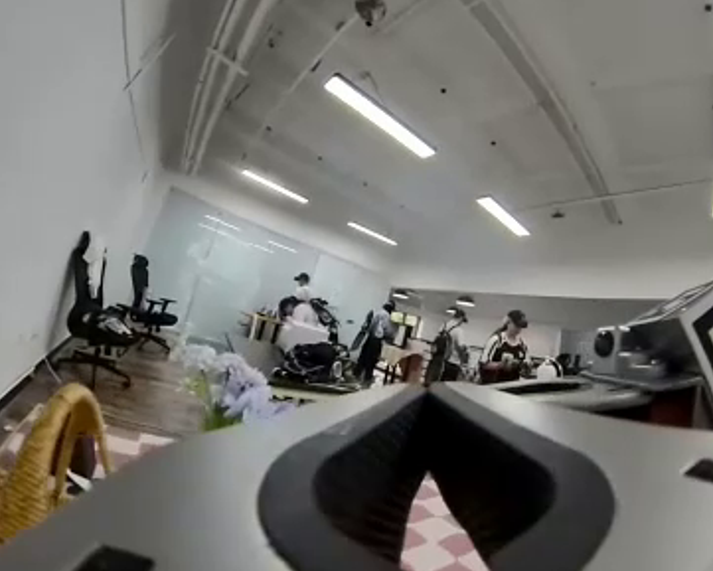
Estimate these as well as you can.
the point at (358,263) observed depth: 5.93 m.
depth reading for the point at (318,115): 3.61 m.
real distance the point at (318,115) to the point at (492,180): 2.65 m.
